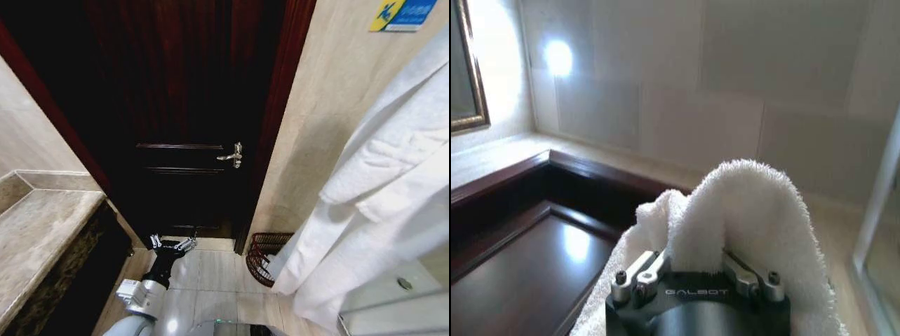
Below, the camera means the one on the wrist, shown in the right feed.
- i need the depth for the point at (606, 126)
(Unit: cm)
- 140.8 centimeters
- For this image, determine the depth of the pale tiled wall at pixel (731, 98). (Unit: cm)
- 108.7 centimeters
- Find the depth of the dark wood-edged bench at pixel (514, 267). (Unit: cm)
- 79.5 centimeters
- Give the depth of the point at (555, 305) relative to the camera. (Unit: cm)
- 68.7 centimeters
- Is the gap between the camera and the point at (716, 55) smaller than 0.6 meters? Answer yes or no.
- no
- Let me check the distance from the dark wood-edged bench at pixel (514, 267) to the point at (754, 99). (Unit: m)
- 1.089 meters
